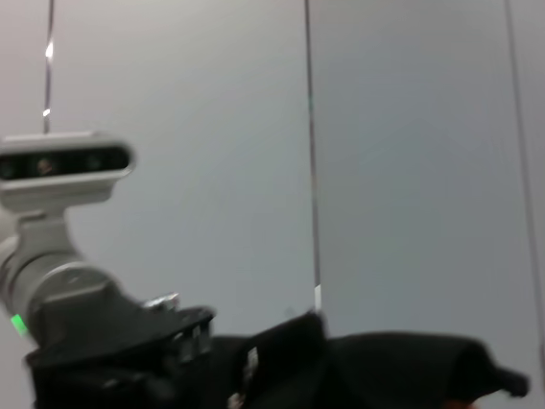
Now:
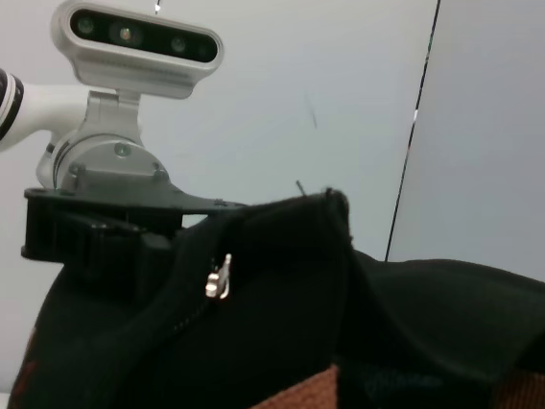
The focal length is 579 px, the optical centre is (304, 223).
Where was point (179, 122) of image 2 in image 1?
[100, 219]
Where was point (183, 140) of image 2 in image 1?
[107, 236]
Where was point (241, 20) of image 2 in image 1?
[142, 113]
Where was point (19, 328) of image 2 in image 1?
out of view
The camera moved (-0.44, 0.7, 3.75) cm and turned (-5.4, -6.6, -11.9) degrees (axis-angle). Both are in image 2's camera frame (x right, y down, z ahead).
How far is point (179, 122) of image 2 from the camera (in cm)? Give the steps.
Match in image 1: (100, 219)
Lens distortion: small
With the camera's turn undone = (100, 219) rotated by (5.4, 6.6, 11.9) degrees = (181, 131)
Parallax in y = 131 - 122 = 9 px, too small to triangulate
Depth by eye ~ 75.4 cm
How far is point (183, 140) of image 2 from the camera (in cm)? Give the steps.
Match in image 1: (107, 236)
Lens distortion: small
With the camera's turn undone = (107, 236) rotated by (5.4, 6.6, 11.9) degrees = (185, 149)
Parallax in y = 149 - 140 = 9 px, too small to triangulate
Depth by eye ~ 75.7 cm
